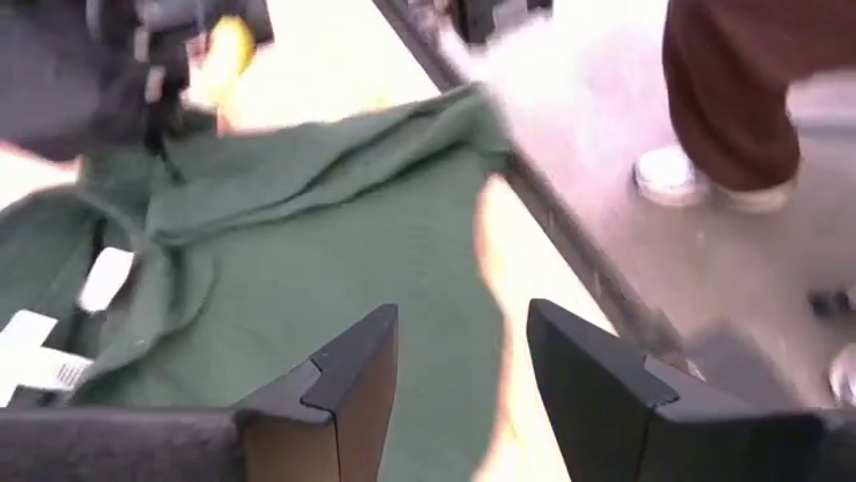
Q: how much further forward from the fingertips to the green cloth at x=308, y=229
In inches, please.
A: 6.2 inches from the fingertips.
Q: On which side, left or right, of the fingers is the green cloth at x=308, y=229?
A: Left.
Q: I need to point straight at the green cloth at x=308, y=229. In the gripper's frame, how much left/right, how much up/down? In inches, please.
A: Go 3.4 inches left and 1.1 inches down.
